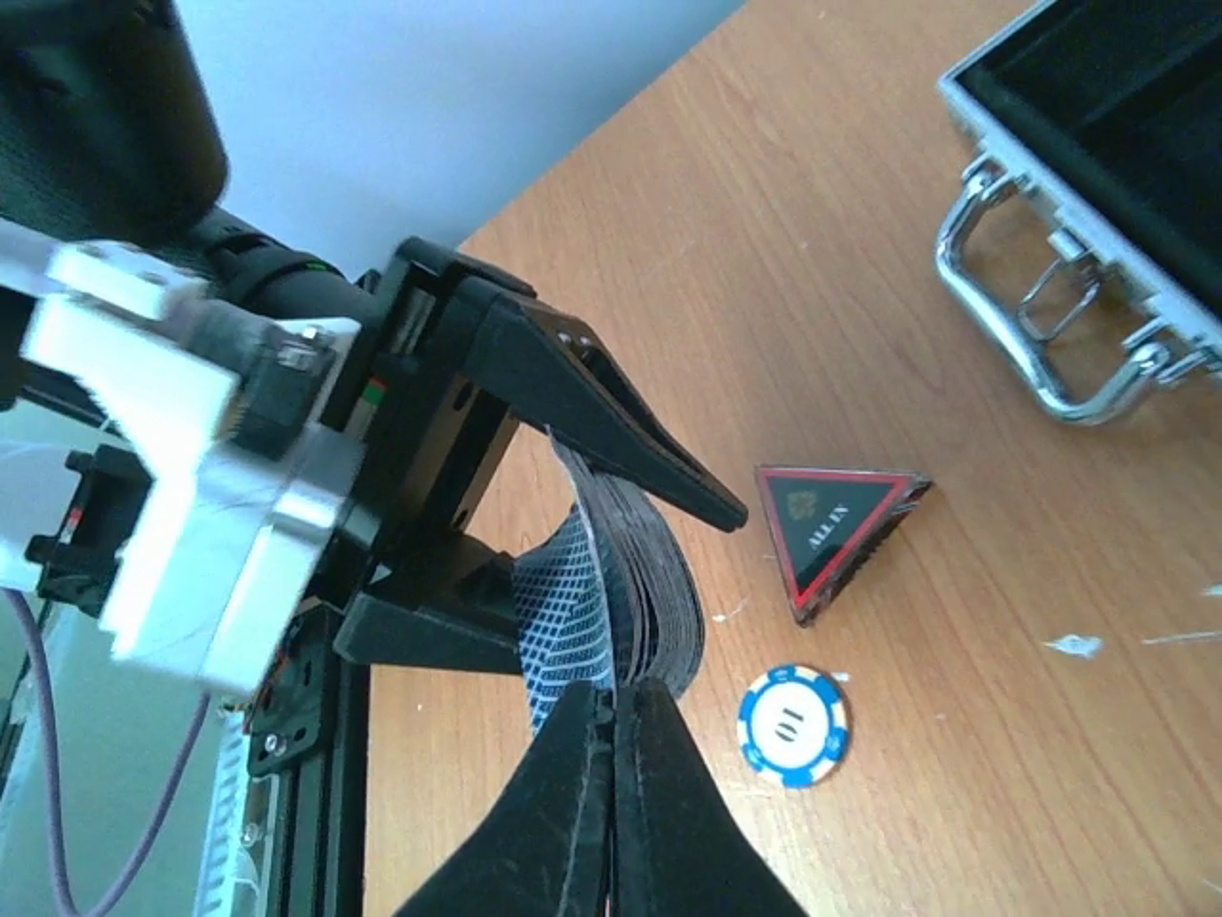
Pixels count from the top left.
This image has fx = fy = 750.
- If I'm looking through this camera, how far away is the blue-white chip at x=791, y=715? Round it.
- Its depth is about 25 centimetres.
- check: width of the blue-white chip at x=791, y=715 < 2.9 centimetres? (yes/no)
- no
